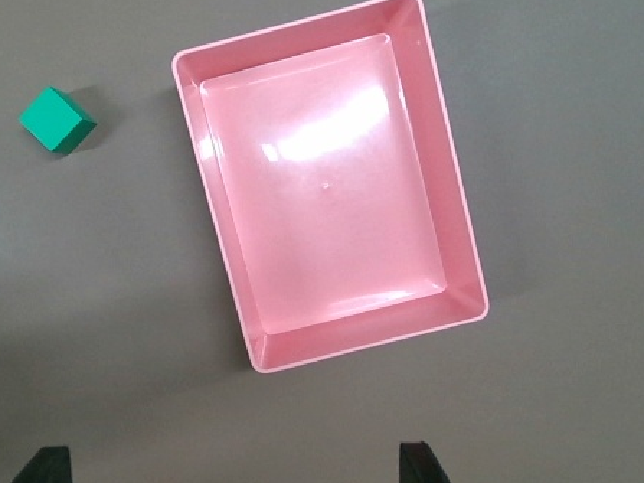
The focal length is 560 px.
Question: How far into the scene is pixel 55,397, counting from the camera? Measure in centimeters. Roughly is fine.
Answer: Depth: 64 centimeters.

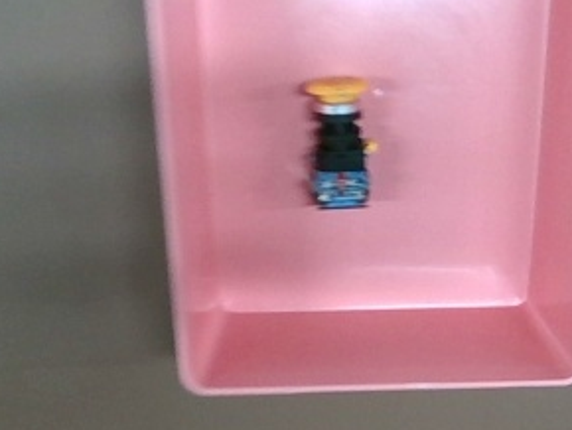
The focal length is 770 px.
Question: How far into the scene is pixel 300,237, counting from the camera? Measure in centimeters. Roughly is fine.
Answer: Depth: 52 centimeters.

